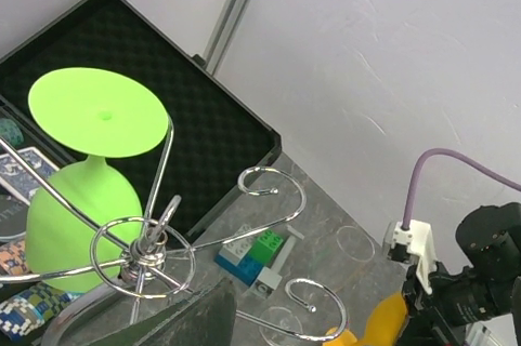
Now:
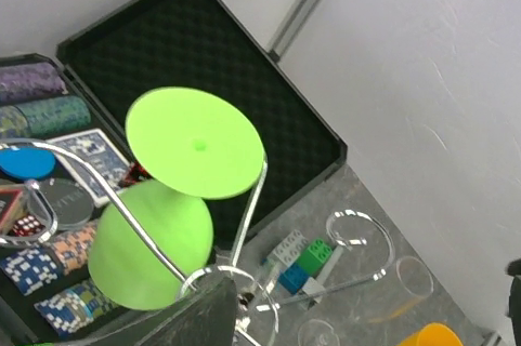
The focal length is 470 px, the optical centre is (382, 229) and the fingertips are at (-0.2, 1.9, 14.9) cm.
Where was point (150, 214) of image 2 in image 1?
[72, 192]
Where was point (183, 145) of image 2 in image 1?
[89, 116]
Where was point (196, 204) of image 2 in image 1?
[114, 177]
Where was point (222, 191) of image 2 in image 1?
[131, 151]
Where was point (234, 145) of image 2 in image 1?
[139, 113]
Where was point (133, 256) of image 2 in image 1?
[62, 230]
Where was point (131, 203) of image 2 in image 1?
[54, 183]
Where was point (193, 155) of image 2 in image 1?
[99, 124]
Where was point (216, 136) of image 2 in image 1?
[120, 107]
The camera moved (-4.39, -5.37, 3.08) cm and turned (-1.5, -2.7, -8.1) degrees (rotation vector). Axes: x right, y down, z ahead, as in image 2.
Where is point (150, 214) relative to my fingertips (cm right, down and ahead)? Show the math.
Same point in image 1: (72, 192)
Lens distortion: small
With the camera's turn undone = (72, 192) rotated by (1.5, 2.7, 8.1) degrees = (111, 140)
Shift in y = 140 - 214 = -74 px
Pixels from centre = 140 - 229 = -89 px
Depth = (focal length × move down - pixels from centre × move ahead) / shift = (470 × (-5.37) - (-89) × 3.08) / (-74) = (-2523.9 - (-274.12)) / (-74) = -2249.78 / (-74) = 30.4 cm
Right of the camera ≈ -15.2 cm
Down from the camera ≈ -1.0 cm
Offset = (right, down, depth) - fingertips = (-15.2, -1.0, 30.4) - (-0.2, 1.9, 14.9) = (-15.0, -2.9, 15.5) cm
Between the fingers? no
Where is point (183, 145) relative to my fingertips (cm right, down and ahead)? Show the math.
Same point in image 1: (89, 116)
Lens distortion: small
With the camera's turn undone = (89, 116) rotated by (1.5, 2.7, 8.1) degrees = (136, 68)
Shift in y = 68 - 145 = -77 px
Pixels from centre = 68 - 229 = -161 px
Depth = (focal length × move down - pixels from centre × move ahead) / shift = (470 × (-5.37) - (-161) × 3.08) / (-77) = (-2523.9 - (-495.88)) / (-77) = -2028.02 / (-77) = 26.3 cm
Right of the camera = (x - centre x) × depth / focal length = (183 - 382) × 26.3 / 470 = -11.1 cm
Down from the camera = (y - centre y) × depth / focal length = (145 - 229) × 26.3 / 470 = -4.7 cm
Offset = (right, down, depth) - fingertips = (-11.1, -4.7, 26.3) - (-0.2, 1.9, 14.9) = (-10.9, -6.6, 11.4) cm
Between the fingers? no
